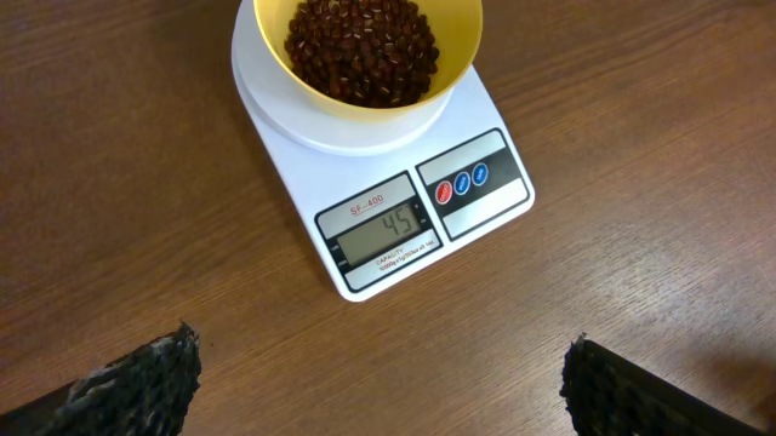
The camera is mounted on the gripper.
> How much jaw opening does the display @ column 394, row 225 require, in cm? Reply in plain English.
From the image, the width of the display @ column 394, row 225 is estimated at 1.9 centimeters.
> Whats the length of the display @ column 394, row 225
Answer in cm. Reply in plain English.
At full length, the display @ column 394, row 225 measures close to 5.1 centimeters.
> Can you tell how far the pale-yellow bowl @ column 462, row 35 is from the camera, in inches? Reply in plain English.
The distance between the lens and the pale-yellow bowl @ column 462, row 35 is 8.9 inches.
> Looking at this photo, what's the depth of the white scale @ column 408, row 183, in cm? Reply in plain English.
The estimated depth of the white scale @ column 408, row 183 from the camera is 25.7 centimeters.
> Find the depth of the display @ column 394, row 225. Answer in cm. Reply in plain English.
Looking through the camera, the display @ column 394, row 225 is about 25.5 centimeters away.
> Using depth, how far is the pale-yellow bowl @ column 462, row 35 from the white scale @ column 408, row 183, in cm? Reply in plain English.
The straight-line distance between the pale-yellow bowl @ column 462, row 35 and the white scale @ column 408, row 183 is 9.3 centimeters.
